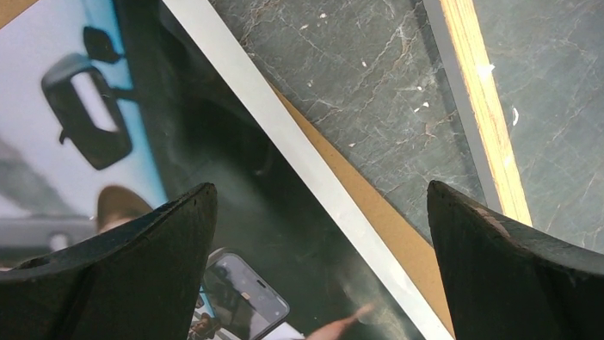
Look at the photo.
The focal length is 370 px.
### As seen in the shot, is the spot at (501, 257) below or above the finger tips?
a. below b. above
a

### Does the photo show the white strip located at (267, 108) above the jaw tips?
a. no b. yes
b

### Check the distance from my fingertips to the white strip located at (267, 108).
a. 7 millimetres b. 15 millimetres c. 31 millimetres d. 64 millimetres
d

